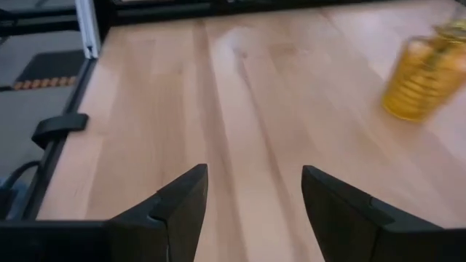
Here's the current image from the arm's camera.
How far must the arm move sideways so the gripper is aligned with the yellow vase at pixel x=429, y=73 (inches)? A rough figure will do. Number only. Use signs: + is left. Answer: -7
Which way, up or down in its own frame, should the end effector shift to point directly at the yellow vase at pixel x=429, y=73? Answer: up
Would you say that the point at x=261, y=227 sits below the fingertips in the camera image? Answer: yes
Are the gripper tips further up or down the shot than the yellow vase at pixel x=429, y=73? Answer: down
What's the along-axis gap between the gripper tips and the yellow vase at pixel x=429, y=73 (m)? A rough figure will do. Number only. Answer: 0.14
